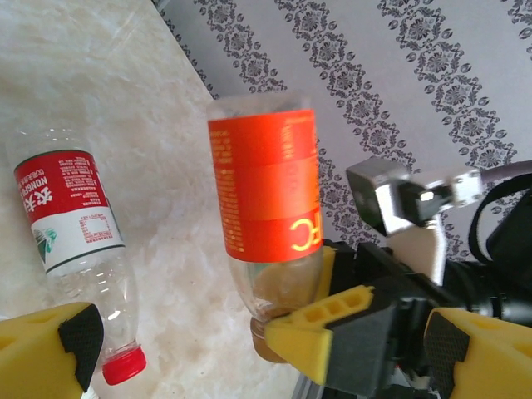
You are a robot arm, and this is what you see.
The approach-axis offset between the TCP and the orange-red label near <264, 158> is 8.2cm.
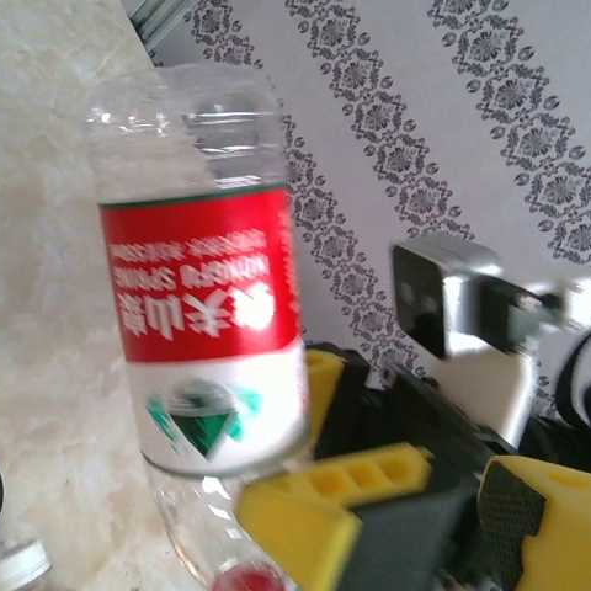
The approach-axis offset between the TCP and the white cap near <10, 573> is 9.4cm.
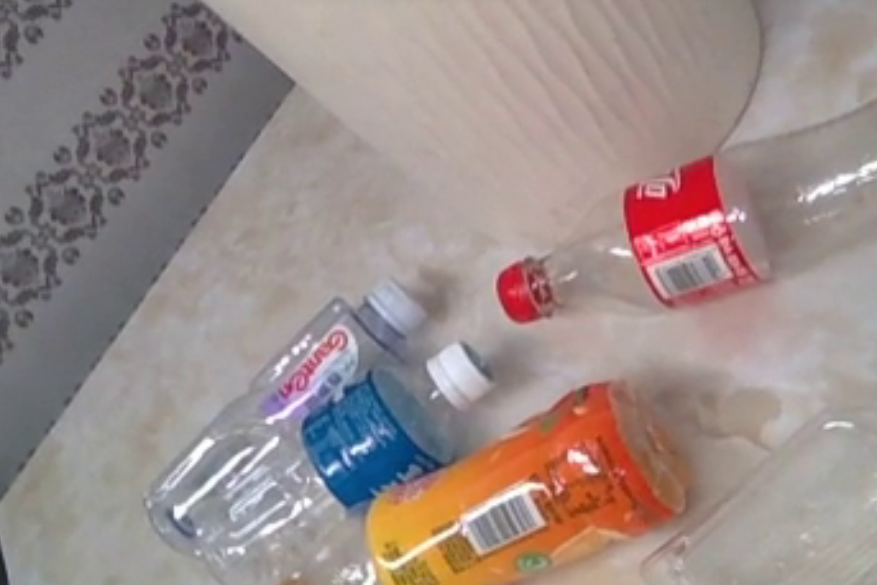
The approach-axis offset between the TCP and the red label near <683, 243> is 31.4cm.
